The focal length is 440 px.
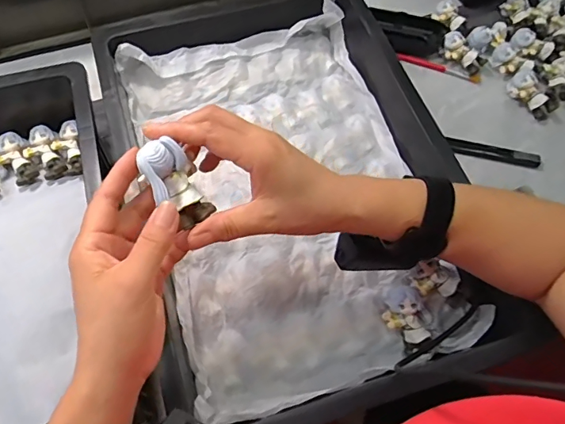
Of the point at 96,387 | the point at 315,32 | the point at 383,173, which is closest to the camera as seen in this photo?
the point at 96,387

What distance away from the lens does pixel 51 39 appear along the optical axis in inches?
21.95

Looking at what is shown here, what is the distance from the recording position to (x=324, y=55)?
1.793 feet

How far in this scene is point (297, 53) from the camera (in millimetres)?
534

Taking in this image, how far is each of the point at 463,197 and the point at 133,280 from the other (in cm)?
24.0

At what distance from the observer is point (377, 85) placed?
497 millimetres

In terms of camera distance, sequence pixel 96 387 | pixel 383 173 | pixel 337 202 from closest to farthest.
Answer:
pixel 96 387, pixel 337 202, pixel 383 173

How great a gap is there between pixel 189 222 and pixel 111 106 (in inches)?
8.09

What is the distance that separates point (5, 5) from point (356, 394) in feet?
1.844

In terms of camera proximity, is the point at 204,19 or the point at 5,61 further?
the point at 5,61

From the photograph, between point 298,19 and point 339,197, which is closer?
point 339,197

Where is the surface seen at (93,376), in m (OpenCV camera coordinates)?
(-0.102, 0.089, 0.235)

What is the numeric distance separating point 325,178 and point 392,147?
0.199 m

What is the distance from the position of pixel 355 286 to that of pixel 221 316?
5.16 inches

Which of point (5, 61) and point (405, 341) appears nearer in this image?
point (405, 341)

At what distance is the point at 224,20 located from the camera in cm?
50.8

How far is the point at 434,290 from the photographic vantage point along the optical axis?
1.377ft

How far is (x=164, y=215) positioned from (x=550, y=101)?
17.89 inches

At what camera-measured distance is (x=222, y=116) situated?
303 mm

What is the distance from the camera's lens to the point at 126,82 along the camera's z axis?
499mm

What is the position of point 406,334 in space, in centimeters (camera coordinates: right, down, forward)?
(11.2, 11.1, 40.6)

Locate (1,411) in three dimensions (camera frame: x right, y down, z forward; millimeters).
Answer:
(-246, 175, 374)

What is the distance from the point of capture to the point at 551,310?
337 mm
